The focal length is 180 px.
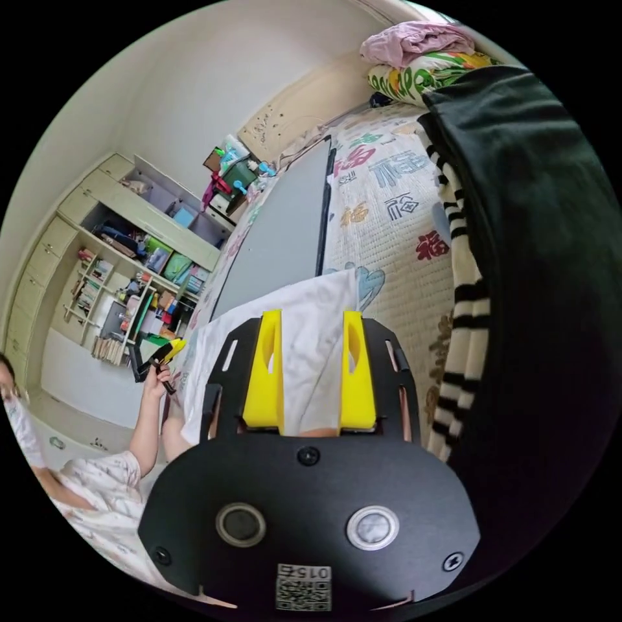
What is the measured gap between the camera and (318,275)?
0.655 m

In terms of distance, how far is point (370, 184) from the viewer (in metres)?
0.716

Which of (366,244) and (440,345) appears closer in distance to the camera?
(440,345)

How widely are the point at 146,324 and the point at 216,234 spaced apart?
3395mm

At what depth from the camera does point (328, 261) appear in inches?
26.41

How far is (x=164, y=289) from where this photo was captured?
12.505 ft

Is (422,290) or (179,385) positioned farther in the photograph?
(179,385)

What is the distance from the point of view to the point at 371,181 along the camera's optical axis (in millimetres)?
726

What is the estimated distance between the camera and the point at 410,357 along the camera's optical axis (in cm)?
37.8

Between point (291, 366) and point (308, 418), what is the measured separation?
16.3 centimetres

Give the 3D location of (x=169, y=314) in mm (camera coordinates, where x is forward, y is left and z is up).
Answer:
(4091, 3809, 47)

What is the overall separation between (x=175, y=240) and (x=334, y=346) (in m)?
5.363

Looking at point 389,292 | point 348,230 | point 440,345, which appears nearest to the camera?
point 440,345

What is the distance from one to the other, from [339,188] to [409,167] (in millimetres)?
404

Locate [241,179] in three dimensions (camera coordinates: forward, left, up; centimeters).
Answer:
(308.0, 146.7, 287.5)

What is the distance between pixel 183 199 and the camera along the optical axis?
391.8 cm

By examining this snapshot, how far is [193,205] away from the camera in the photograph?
413.7 cm

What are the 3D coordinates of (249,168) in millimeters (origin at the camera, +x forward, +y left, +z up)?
(3025, 1309, 3106)

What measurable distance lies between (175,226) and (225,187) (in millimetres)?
1945

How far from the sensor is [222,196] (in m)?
3.441

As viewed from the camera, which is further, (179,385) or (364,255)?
(179,385)

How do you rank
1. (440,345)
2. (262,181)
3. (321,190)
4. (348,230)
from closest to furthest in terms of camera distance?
(440,345) → (348,230) → (321,190) → (262,181)

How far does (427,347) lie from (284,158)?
354.3 centimetres
